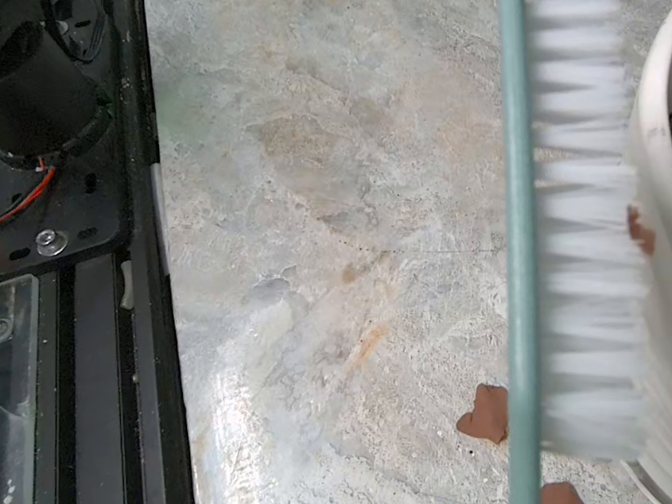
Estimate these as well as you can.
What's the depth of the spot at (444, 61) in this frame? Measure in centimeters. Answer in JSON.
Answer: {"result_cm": 38.1}
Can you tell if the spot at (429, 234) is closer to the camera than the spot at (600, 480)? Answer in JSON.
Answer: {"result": false}
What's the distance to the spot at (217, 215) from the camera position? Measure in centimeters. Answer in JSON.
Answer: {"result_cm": 36.0}
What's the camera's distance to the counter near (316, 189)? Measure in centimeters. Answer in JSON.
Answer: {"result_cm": 35.3}
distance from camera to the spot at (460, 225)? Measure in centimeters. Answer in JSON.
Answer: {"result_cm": 31.8}
